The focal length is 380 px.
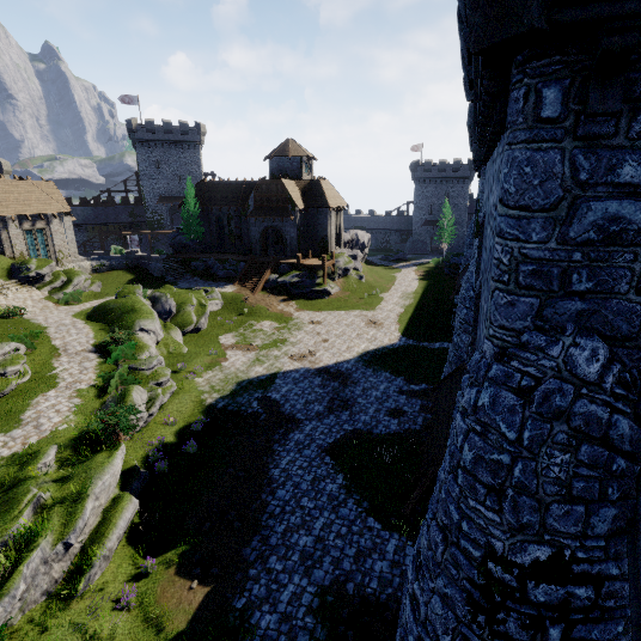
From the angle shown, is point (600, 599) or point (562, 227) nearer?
point (562, 227)

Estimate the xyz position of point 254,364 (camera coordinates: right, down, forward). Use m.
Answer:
(-4.67, 3.01, 27.63)

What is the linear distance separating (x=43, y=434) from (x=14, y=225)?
28.9 m

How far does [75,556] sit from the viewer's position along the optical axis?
13054 mm

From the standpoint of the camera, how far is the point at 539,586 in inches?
214

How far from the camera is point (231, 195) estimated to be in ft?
163

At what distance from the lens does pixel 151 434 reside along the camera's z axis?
1939cm

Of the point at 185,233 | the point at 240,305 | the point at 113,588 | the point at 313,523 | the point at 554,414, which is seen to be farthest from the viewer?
the point at 185,233

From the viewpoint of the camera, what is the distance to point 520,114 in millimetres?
4546

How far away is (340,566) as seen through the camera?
44.1 ft

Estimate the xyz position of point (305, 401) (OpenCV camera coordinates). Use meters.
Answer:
(-0.85, 4.73, 23.15)

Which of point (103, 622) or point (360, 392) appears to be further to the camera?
point (360, 392)

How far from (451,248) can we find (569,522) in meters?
72.0

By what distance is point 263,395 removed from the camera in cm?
2354

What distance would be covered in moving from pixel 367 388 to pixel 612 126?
847 inches

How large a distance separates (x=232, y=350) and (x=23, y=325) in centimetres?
1407

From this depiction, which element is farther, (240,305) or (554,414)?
(240,305)

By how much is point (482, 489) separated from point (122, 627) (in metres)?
11.9

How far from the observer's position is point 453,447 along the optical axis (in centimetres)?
620

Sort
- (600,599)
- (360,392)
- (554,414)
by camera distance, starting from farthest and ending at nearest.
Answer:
(360,392), (600,599), (554,414)

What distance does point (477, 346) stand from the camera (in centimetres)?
802

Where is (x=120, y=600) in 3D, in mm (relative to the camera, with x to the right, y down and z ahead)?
(-6130, 8573, 12521)

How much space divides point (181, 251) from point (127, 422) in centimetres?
3811
